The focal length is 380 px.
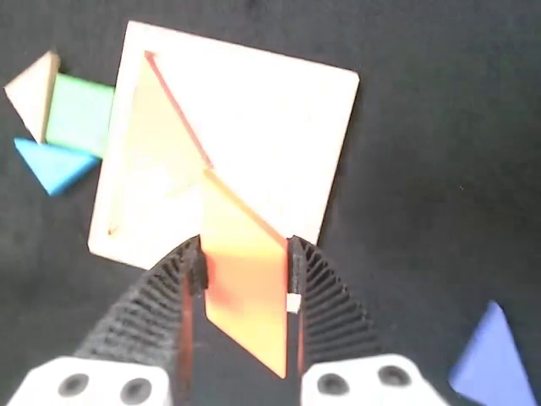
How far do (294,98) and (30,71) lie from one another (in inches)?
5.72

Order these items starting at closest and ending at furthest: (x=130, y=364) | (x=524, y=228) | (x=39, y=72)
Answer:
(x=130, y=364)
(x=524, y=228)
(x=39, y=72)

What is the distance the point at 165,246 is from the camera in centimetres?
21.2

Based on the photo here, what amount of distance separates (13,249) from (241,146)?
0.150m

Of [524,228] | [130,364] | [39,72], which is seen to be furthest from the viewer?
[39,72]

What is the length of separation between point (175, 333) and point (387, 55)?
0.527ft

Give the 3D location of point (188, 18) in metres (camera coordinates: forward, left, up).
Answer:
(0.198, 0.040, 0.092)

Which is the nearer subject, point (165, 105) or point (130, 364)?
point (130, 364)

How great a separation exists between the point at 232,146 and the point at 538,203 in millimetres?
151

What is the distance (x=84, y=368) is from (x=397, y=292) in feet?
0.530

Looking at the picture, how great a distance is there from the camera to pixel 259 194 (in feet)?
0.657

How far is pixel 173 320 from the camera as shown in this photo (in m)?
0.091

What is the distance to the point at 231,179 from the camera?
0.203m

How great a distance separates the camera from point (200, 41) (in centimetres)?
19.6

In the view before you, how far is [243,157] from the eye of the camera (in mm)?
200

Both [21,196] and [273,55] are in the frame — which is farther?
[21,196]

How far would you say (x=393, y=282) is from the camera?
19.8cm

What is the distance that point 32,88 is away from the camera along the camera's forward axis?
210mm

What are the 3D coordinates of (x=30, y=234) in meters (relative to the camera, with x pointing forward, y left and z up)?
(0.225, 0.137, -0.022)

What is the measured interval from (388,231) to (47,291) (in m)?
0.198

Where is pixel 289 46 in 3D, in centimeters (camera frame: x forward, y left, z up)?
(19.2, -1.2, 7.5)

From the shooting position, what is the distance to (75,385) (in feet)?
0.244
